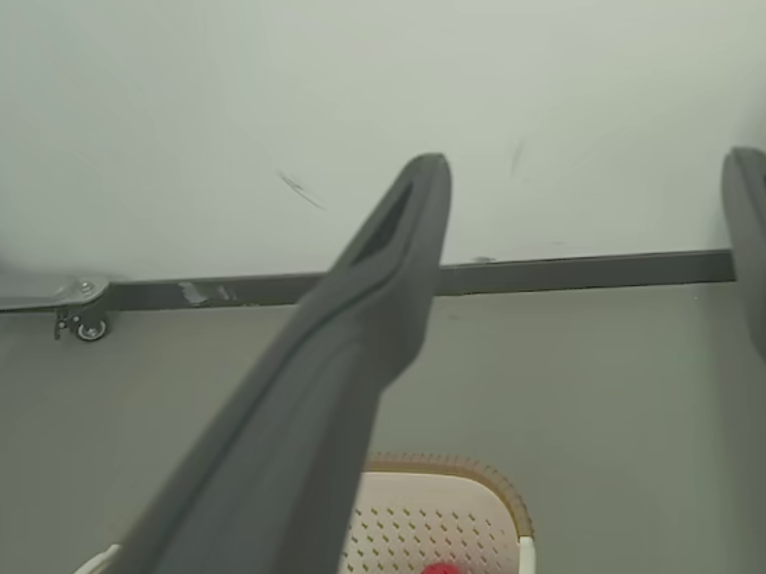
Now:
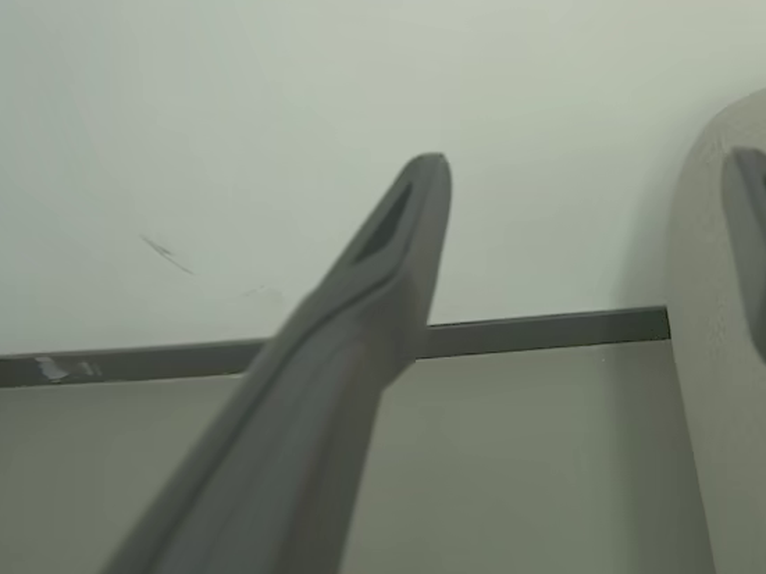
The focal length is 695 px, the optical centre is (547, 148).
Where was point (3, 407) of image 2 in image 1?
[150, 328]
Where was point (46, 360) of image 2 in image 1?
[188, 285]
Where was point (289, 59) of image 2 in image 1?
[412, 5]
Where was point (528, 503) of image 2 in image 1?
[627, 424]
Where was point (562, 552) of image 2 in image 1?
[660, 467]
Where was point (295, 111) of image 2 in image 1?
[415, 56]
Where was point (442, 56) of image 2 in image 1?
[553, 1]
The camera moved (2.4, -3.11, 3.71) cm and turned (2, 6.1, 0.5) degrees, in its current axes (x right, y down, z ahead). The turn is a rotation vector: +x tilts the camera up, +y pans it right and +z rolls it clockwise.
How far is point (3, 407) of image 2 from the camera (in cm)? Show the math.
In image 1: (150, 328)
Lens distortion: too large to triangulate
Depth by eye ≈ 75.4 cm
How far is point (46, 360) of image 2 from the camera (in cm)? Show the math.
In image 1: (188, 285)
Lens distortion: too large to triangulate
Depth by eye ≈ 76.3 cm
